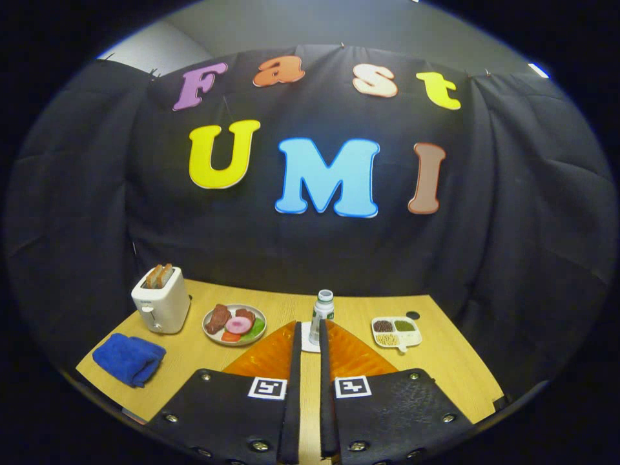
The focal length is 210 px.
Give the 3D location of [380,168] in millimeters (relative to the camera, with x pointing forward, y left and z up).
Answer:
(693, -249, 264)

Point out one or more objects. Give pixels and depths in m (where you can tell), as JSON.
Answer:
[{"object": "small clear bottle", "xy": [321, 313]}, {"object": "round plate", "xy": [235, 325], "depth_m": 0.544}, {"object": "folded blue cloth", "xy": [128, 359]}, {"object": "white toaster", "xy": [161, 303], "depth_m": 0.437}, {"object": "wooden table", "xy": [192, 361], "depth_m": 0.381}]

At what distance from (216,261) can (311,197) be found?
1.670 ft

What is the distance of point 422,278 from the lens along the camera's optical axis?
0.785 meters

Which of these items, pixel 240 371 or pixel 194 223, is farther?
pixel 194 223

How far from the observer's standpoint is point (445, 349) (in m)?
0.444

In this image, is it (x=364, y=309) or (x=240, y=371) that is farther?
(x=364, y=309)

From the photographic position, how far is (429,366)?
386 millimetres

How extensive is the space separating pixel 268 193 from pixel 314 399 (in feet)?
2.432

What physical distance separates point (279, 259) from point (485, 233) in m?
0.902

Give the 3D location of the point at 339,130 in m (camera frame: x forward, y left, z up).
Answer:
(0.676, -0.103, 0.424)

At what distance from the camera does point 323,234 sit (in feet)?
2.528

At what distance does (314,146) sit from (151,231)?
90.3cm

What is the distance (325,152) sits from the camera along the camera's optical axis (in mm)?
700

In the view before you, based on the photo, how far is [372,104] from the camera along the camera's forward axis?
2.092 feet

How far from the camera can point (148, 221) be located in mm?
852

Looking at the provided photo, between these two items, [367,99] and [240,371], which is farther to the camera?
[367,99]

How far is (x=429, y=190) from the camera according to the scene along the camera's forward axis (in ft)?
2.273
